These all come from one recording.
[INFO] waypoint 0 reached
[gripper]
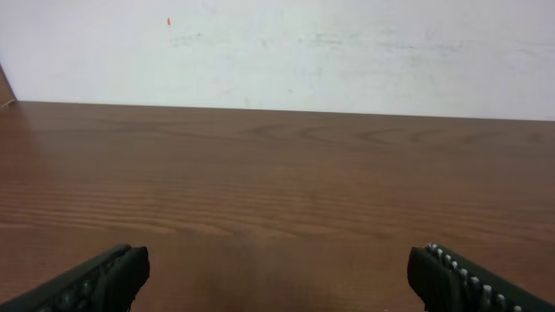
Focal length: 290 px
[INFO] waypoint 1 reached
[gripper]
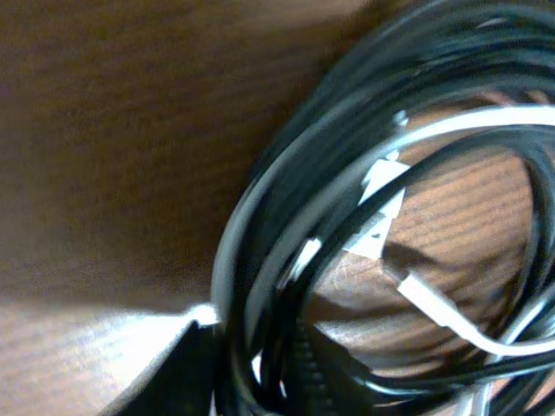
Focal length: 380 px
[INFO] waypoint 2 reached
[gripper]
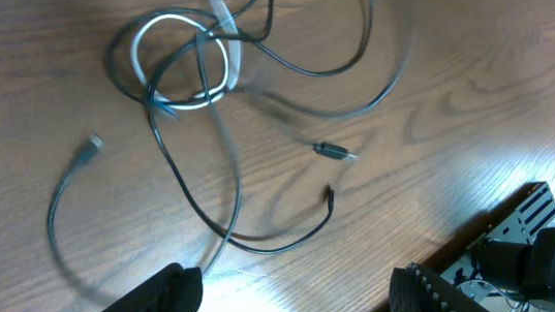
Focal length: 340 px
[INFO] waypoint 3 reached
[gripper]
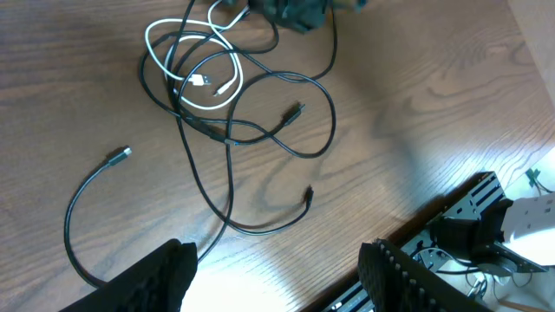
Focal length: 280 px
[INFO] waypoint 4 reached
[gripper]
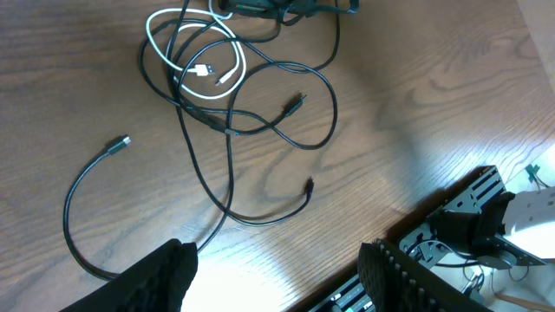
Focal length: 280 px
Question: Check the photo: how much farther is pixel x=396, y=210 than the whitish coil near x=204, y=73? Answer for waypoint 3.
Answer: around 9.0cm

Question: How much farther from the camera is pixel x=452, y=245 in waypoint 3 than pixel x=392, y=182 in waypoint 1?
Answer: 32.6cm

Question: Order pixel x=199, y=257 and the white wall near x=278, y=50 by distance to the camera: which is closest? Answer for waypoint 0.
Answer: pixel x=199, y=257

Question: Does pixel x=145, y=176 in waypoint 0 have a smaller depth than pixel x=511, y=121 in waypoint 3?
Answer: yep

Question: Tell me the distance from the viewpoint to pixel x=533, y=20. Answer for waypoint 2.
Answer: around 60.5cm

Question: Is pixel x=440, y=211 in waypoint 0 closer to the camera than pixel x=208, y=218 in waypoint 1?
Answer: nope

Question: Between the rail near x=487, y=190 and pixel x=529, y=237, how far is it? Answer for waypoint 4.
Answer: around 24.9cm

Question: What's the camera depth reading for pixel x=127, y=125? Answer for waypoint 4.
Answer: around 33.5cm

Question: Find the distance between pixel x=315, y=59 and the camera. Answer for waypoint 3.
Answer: around 46.0cm

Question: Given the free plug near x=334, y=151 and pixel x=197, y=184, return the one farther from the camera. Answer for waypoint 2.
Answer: the free plug near x=334, y=151

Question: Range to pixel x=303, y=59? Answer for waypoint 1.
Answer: around 8.7cm

